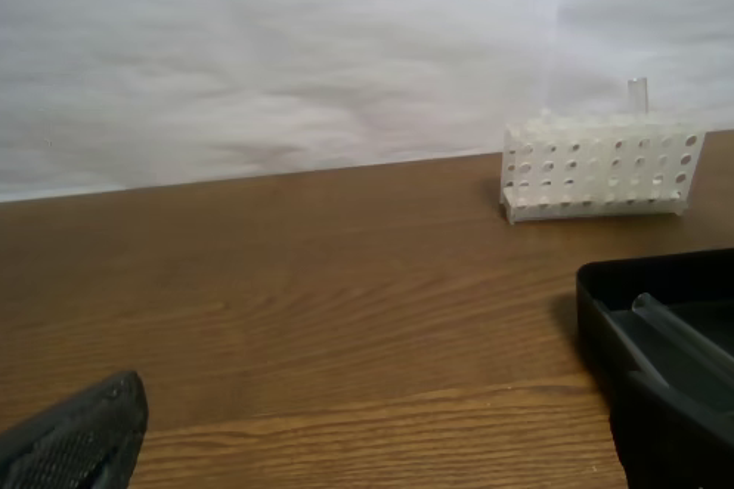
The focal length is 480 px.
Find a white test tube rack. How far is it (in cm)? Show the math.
Position in the image: (600, 167)
Edges: (503, 154), (703, 143)
Size in pixels = √((703 - 503)² + (154 - 143)²) = 200 px
Real size ≈ 18.8 cm
Depth = focal length · real size / size in pixels = 480 · 18.8 / 200 = 45.1 cm
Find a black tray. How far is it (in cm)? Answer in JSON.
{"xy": [696, 290], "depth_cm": 35.7}
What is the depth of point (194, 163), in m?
0.619
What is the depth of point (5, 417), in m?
0.315
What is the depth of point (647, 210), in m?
0.488
